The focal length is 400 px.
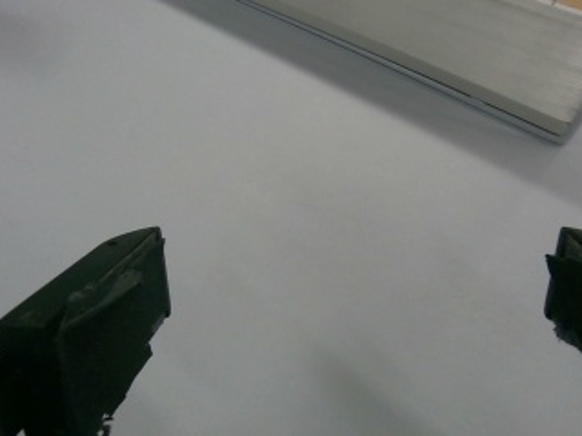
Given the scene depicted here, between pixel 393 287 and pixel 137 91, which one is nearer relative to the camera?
pixel 393 287

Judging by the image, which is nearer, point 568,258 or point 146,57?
point 568,258

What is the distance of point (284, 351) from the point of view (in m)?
0.160

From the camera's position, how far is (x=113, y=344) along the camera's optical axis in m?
0.071

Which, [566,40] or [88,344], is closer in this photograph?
[88,344]

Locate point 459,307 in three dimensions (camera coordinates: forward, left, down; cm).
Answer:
(16.9, -7.4, 4.0)

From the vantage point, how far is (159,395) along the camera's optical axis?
0.152 metres

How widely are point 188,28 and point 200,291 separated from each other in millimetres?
233

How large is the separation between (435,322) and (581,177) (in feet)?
0.446

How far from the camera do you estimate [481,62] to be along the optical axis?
10.26 inches

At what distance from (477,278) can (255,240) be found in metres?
0.106

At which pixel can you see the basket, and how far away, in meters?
(482, 55), 0.266 meters

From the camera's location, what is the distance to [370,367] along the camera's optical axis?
0.155 meters

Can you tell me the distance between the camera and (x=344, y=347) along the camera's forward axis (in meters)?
0.160

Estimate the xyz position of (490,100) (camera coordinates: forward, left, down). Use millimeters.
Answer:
(244, -128, -76)

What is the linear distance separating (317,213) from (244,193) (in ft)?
0.133

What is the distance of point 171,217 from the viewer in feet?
0.666

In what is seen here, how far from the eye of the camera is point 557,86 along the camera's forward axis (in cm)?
24.4
